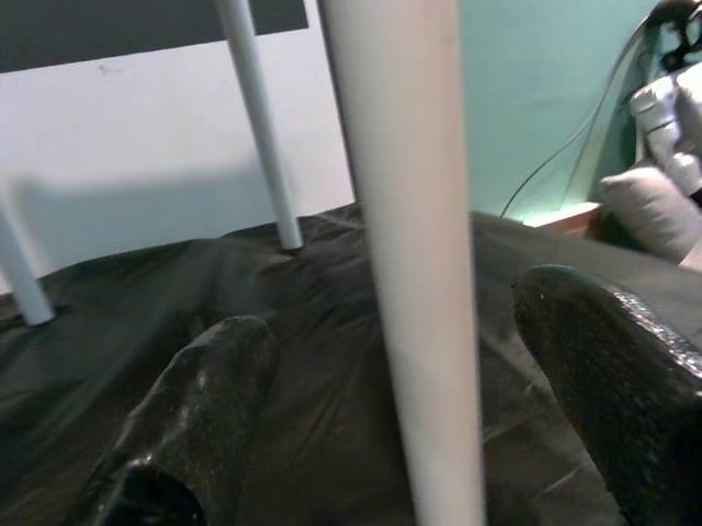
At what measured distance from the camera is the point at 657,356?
63 mm

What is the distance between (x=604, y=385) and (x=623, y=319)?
11mm

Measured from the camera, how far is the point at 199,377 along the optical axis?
70 millimetres

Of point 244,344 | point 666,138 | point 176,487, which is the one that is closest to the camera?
point 176,487

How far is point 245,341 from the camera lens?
8.5 cm

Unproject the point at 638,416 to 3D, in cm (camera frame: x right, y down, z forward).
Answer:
(4.1, 2.3, 6.3)

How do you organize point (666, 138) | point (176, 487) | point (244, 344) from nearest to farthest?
1. point (176, 487)
2. point (244, 344)
3. point (666, 138)

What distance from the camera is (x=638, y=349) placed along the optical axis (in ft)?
0.215

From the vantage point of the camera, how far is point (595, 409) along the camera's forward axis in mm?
72

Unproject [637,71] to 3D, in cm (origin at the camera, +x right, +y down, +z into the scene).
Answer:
(54.4, -35.6, 84.7)

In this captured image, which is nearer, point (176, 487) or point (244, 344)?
point (176, 487)

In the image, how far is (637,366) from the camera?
65mm

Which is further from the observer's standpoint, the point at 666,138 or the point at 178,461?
the point at 666,138

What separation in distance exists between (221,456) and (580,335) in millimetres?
62

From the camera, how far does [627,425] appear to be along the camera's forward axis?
65 millimetres

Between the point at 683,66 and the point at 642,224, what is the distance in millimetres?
305

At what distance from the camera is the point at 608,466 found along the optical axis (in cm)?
6.8

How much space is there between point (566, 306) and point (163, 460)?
6.9 centimetres

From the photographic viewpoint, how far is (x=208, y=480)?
66 millimetres

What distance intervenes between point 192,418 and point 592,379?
0.063 meters

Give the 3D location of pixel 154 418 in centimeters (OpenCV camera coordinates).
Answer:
(-2.8, 2.3, 6.3)

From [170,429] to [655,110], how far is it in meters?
1.031
